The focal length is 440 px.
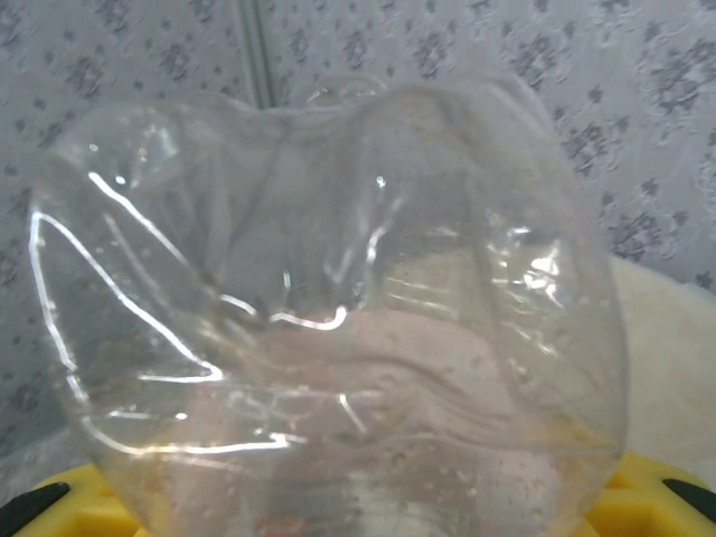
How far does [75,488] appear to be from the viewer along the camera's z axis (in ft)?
0.204

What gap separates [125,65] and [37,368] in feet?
1.437

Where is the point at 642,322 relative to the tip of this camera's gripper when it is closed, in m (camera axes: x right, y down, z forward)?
(0.210, 0.005, 0.229)

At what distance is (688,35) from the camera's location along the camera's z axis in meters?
0.296

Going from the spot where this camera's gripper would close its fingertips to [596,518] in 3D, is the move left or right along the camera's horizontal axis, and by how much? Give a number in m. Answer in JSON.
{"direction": "right", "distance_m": 0.030}

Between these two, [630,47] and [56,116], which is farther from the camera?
[56,116]

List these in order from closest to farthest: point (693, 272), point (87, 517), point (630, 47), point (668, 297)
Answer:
point (87, 517) < point (668, 297) < point (630, 47) < point (693, 272)

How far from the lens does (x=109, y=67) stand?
54.1 centimetres

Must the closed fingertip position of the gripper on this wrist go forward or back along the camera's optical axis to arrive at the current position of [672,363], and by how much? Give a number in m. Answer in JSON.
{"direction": "forward", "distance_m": 0.216}

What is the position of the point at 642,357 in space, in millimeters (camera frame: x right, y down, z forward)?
(217, 68, 331)

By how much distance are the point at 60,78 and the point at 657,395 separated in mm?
690

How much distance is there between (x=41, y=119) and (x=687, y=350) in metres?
0.684

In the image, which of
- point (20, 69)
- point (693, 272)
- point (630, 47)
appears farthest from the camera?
point (20, 69)

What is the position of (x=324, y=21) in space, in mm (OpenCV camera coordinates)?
(-43, -310, 544)

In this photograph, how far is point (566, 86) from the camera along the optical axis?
366mm

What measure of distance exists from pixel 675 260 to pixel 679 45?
16.4cm

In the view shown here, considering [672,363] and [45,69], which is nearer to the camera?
[672,363]

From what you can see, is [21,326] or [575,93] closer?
[575,93]

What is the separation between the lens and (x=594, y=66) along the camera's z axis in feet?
1.130

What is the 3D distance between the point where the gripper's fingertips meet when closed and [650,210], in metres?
0.367

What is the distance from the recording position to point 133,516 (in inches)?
2.26

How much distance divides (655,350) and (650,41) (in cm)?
22.5

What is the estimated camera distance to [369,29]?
0.499 metres

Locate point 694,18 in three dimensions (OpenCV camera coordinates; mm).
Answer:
(224, -168, 291)

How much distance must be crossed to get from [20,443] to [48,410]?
0.190 feet

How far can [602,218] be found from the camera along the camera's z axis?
0.390m

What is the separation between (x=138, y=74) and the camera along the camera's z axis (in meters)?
0.566
